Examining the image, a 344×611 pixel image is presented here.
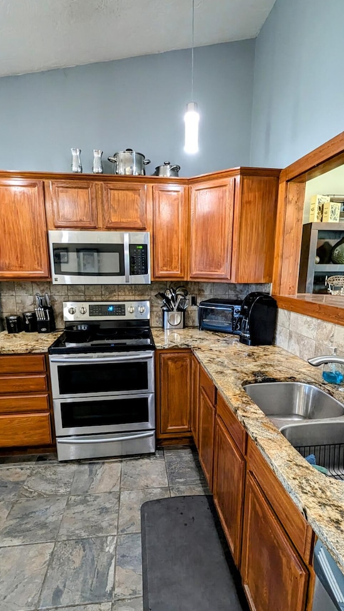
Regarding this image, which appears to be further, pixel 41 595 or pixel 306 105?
pixel 306 105

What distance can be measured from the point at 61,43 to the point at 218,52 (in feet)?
4.30

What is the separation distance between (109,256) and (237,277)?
107 cm

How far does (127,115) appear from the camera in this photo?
2731 millimetres

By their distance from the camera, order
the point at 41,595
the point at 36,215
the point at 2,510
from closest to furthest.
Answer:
the point at 41,595 → the point at 2,510 → the point at 36,215

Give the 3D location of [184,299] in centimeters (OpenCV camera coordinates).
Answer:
(12, -5, 277)

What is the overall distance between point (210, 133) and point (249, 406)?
8.21 feet

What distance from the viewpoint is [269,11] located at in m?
2.46

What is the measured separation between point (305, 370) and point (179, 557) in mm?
1263

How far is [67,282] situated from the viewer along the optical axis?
2515 millimetres

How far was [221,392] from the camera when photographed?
1.51m

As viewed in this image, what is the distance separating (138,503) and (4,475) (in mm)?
1079

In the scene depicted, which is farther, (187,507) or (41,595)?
(187,507)

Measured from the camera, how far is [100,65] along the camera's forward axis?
2661 millimetres

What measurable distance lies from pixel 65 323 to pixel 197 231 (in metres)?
1.47

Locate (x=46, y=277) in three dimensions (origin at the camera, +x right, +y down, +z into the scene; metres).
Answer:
(-1.06, -0.23, 2.54)

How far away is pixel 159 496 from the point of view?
1.95 meters

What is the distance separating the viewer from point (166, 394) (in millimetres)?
2406

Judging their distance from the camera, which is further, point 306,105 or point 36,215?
point 36,215

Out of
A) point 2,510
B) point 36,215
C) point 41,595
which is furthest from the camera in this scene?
point 36,215

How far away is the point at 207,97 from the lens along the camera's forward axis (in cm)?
277

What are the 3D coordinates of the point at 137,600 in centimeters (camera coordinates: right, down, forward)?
(-16, 139, 133)

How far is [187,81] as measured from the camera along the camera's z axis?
9.02ft
